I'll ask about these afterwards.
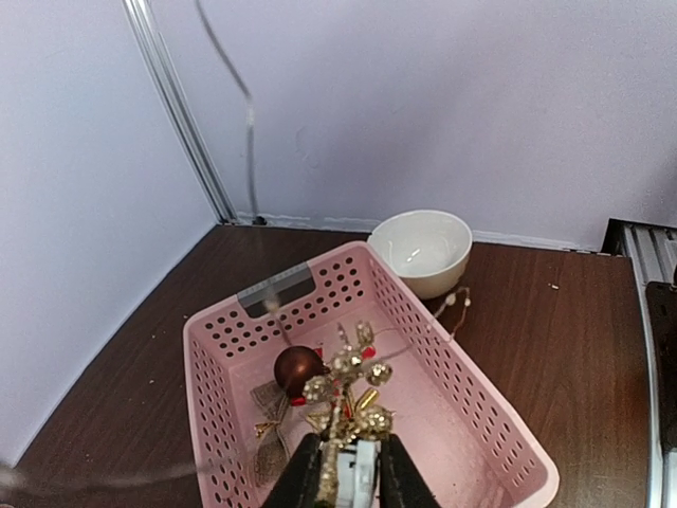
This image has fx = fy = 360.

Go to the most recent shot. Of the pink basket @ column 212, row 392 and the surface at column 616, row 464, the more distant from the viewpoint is the pink basket @ column 212, row 392.
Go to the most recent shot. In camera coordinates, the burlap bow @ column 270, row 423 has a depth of 31.4cm.
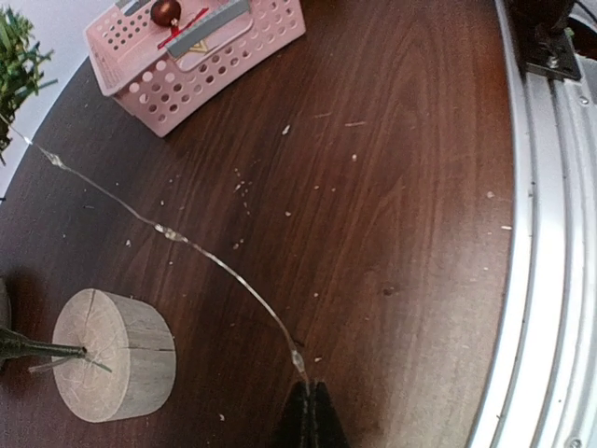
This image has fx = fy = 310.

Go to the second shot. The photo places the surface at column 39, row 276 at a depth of 27.4cm.
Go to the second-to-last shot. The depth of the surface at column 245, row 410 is 33.4cm.
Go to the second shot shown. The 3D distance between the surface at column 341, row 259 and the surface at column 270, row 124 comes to 13.4cm.
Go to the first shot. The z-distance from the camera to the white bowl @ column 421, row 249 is 42.2cm.
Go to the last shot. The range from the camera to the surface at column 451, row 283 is 17.9cm.
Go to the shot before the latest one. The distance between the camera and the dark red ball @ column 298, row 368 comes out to 31.5cm.
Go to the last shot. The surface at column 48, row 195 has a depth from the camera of 32.0cm.
